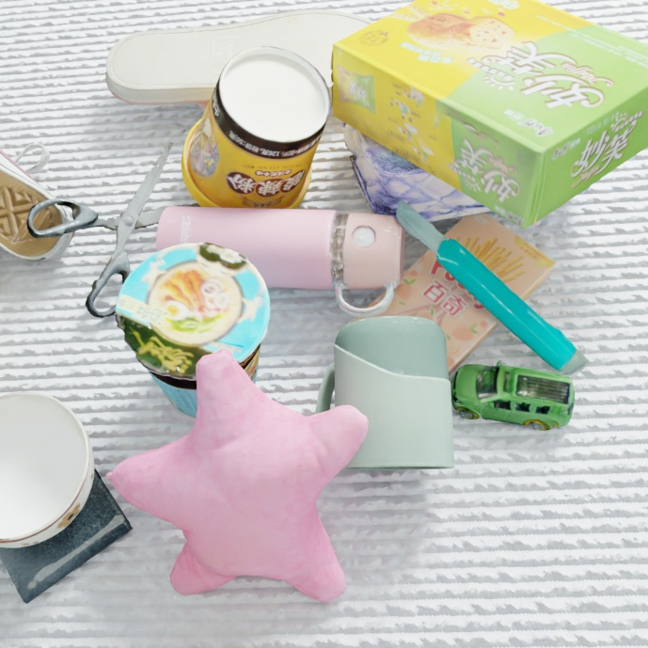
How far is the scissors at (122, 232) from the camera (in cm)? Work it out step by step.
Edges: (27, 218), (170, 153)
Actual size parallel to the image plane: about 13.7 cm
Size in pixels = sqrt((170 - 27)^2 + (218 - 153)^2) = 157 px
Focal length: about 860 px
Distance from the camera = focal length * actual size / size in pixels = 860 * 13.7 / 157 = 75.0 cm
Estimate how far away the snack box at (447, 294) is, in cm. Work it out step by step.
Edges: (551, 258), (446, 364)
Actual size parallel to the image plane: about 12.2 cm
Size in pixels = sqrt((551 - 446)^2 + (364 - 258)^2) = 149 px
Distance from the camera = focal length * actual size / size in pixels = 860 * 12.2 / 149 = 70.4 cm
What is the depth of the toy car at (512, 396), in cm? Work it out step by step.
Edges: (451, 385), (574, 404)
Actual size parallel to the image plane: about 9.5 cm
Size in pixels = sqrt((574 - 451)^2 + (404 - 385)^2) = 124 px
Distance from the camera = focal length * actual size / size in pixels = 860 * 9.5 / 124 = 65.9 cm
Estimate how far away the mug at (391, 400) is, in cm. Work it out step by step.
Edges: (387, 315), (386, 469)
Actual size parallel to the image plane: about 11.3 cm
Size in pixels = sqrt((387 - 386)^2 + (469 - 315)^2) = 154 px
Distance from the camera = focal length * actual size / size in pixels = 860 * 11.3 / 154 = 63.1 cm
